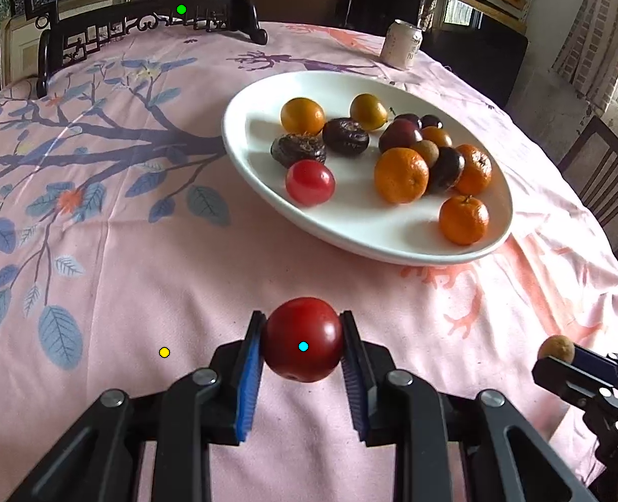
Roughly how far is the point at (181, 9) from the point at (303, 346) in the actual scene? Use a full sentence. The point at (181, 9) and the point at (303, 346) are 21.8 in apart.
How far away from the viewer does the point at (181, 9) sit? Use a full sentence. In camera coordinates, the point at (181, 9) has a depth of 14.5 in.
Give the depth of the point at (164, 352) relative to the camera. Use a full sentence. Along the camera's viewing axis, the point at (164, 352) is 5.4 in out.
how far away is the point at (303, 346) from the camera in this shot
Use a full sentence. As far as I can tell, the point at (303, 346) is 4.0 in from the camera.
